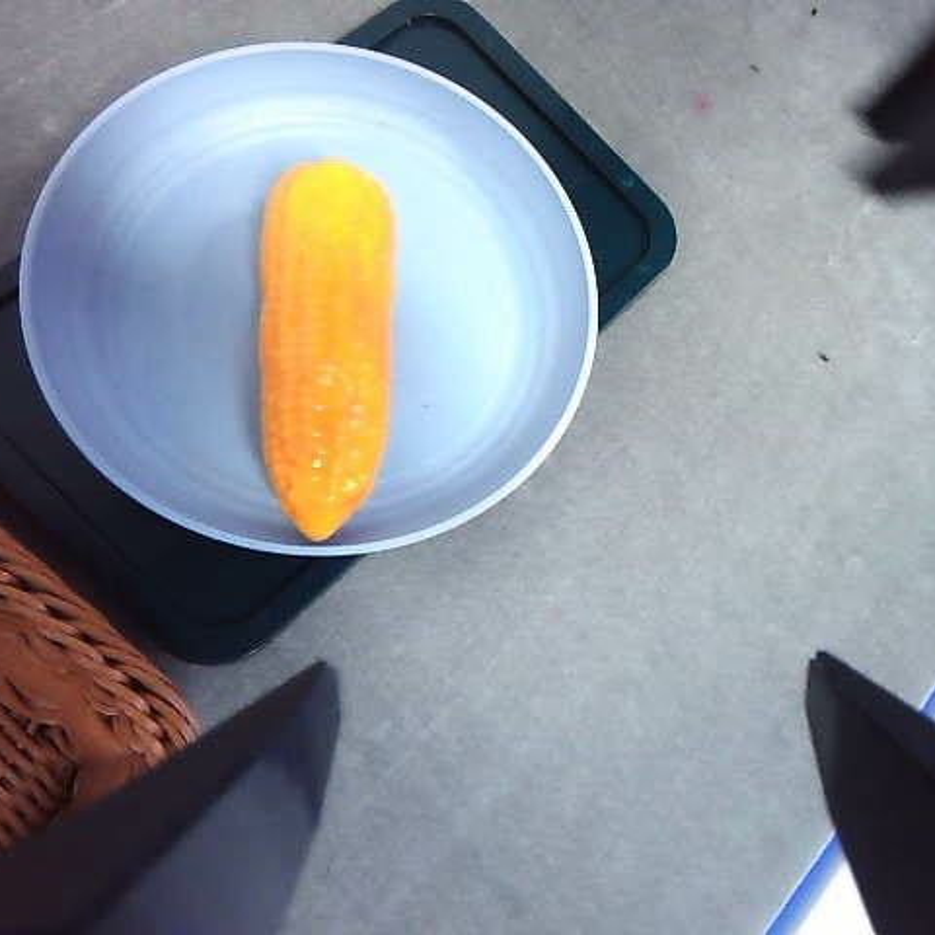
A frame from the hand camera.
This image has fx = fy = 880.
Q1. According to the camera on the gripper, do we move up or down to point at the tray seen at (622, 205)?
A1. up

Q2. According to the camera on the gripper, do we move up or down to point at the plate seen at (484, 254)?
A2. up

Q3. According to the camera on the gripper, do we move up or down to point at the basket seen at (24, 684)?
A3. down

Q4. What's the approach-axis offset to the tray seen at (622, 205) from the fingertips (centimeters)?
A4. 30.5

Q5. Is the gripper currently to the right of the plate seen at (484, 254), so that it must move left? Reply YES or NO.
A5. YES.

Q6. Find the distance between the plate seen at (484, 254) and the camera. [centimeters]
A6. 36.6

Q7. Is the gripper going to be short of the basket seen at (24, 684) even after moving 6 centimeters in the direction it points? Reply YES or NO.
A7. YES.

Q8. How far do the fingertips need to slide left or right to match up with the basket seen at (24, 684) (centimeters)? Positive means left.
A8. 16.6

